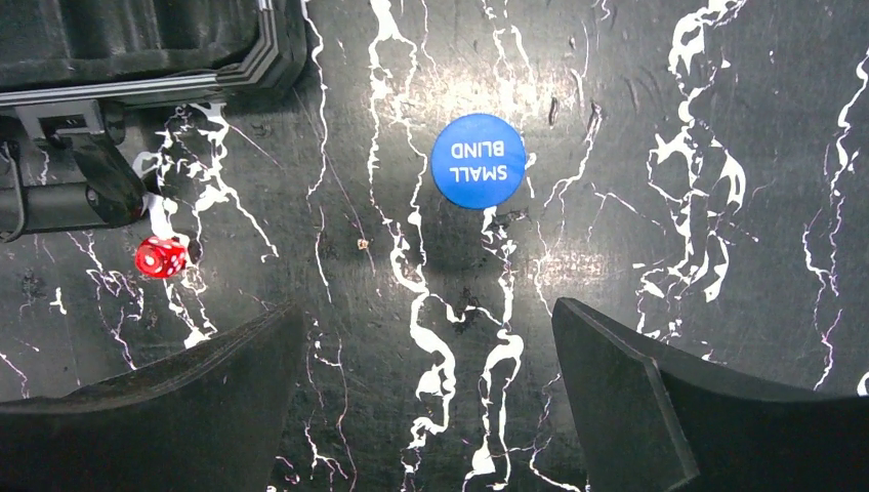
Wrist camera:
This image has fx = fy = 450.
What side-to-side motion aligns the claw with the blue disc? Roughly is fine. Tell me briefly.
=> That's 0.03 m to the right.
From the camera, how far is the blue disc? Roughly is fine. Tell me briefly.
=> Looks like 0.23 m.
